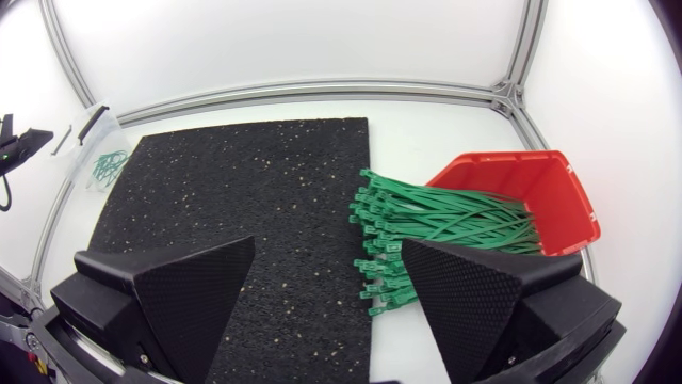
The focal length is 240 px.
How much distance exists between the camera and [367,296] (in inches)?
8.98

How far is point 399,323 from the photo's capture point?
0.248m

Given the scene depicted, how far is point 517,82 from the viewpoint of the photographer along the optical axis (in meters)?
0.413

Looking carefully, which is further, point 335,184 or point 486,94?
point 486,94

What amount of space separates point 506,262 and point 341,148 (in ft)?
1.230

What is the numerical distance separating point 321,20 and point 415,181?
0.367m

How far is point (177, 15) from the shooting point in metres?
0.381

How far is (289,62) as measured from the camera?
0.503 m

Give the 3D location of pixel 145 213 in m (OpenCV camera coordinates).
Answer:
(-0.357, 0.065, 0.363)

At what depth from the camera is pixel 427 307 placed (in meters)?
0.079

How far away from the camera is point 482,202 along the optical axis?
26.7cm

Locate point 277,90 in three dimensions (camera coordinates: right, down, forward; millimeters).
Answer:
(-121, -204, 516)

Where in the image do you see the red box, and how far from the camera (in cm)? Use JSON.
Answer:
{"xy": [533, 186], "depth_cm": 28.0}

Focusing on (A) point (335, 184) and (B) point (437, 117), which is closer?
(A) point (335, 184)

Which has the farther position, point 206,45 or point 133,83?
point 133,83

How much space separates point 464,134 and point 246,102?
0.496m

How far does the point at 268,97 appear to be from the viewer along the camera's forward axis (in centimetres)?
53.6

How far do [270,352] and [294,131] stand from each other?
371 mm
